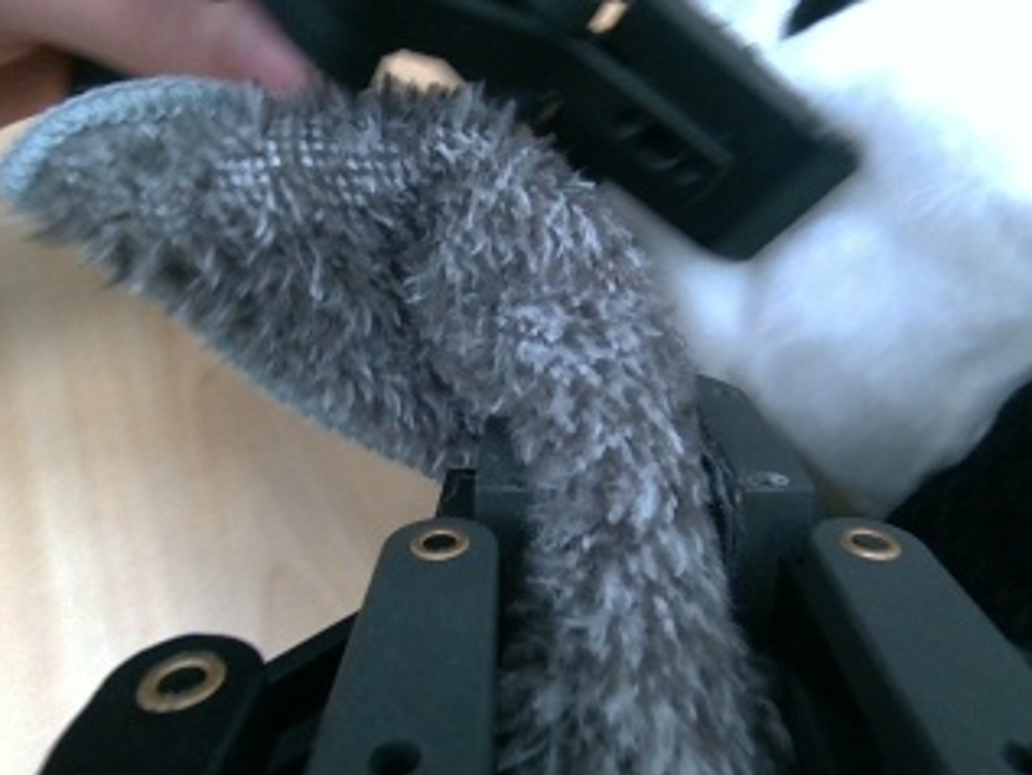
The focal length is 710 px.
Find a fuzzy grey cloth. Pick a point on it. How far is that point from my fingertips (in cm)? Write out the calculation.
Where the fingertips would meet: at (610, 431), depth ≈ 11.2 cm
Fuzzy grey cloth: at (516, 359), depth ≈ 8.7 cm
Ahead = object depth − fingertip depth = 8.7 − 11.2 = -2.5 cm
Right of the fingertips ≈ -1.4 cm
Down from the fingertips ≈ -1.0 cm
Straight-line distance = √(ahead² + right² + down²) = √((-2.5)² + (-1.4)² + (-1.0)²) = 3.0 cm
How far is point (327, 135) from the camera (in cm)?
9.4
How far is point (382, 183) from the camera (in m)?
0.095
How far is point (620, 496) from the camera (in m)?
0.076
